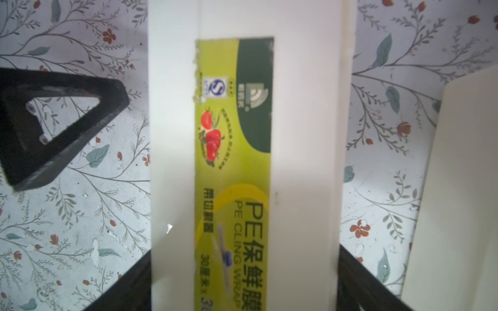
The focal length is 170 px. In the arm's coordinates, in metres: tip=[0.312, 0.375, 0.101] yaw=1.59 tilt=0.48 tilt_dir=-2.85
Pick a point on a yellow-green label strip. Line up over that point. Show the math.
Yellow-green label strip: pixel (233, 172)
Where the gripper would land: (247, 251)
Offset right in the picture ~ -0.001 m
Offset up in the picture ~ 0.044 m
Picture right, in the arm's axes = (cos(yaw), sin(yaw)) = (cos(1.59), sin(1.59)) = (-0.019, 1.000)
Picture up, in the arm's axes = (-sin(yaw), cos(yaw)) = (-1.000, -0.019)
Move = offset right * picture right + offset up * picture up = -0.001 * (-0.019, 1.000) + 0.044 * (-1.000, -0.019) = (-0.044, -0.002) m
New position = tip + move = (0.312, 0.375) + (-0.044, -0.002) = (0.268, 0.373) m
Distance to move = sqrt((-0.044)**2 + (-0.002)**2) = 0.044 m
Lined up already (within 0.02 m)? 0.044 >= 0.02, so no
